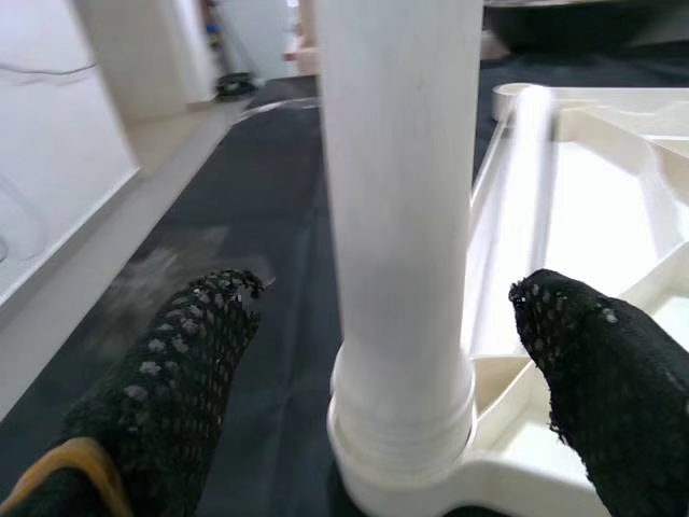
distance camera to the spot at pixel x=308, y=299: 26.2 centimetres.
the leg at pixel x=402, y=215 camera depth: 9.9 centimetres.
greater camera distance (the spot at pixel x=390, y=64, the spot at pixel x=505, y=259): The spot at pixel x=505, y=259.
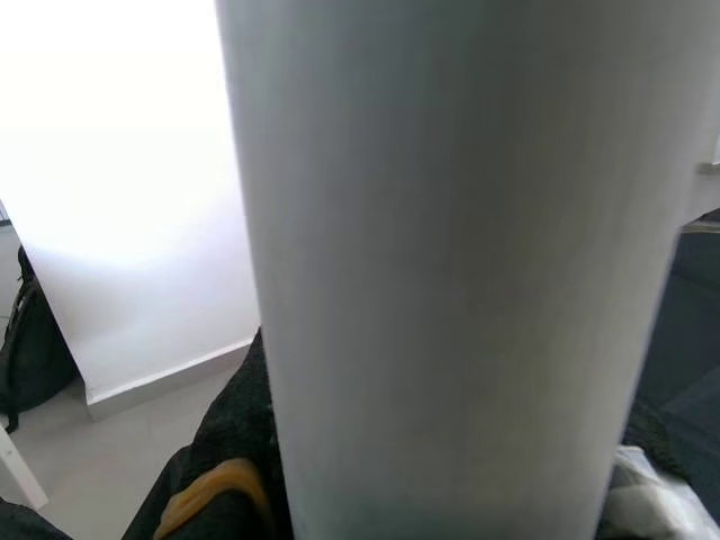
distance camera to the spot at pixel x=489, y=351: 5.3 centimetres.
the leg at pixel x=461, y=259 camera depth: 5.0 centimetres.
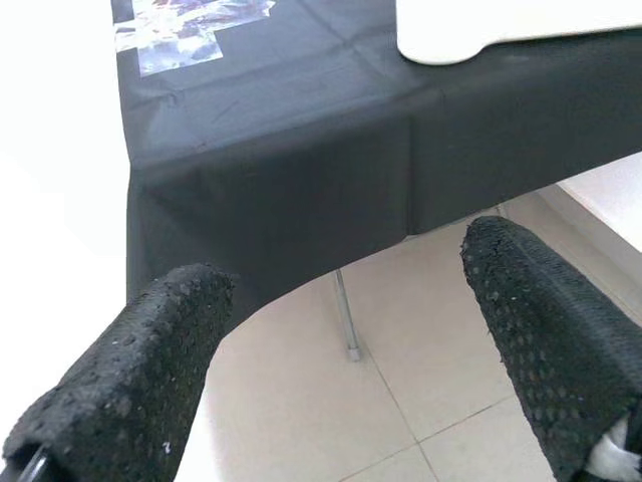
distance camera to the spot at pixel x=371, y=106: 26.7 centimetres.
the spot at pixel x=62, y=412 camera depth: 5.3 centimetres.
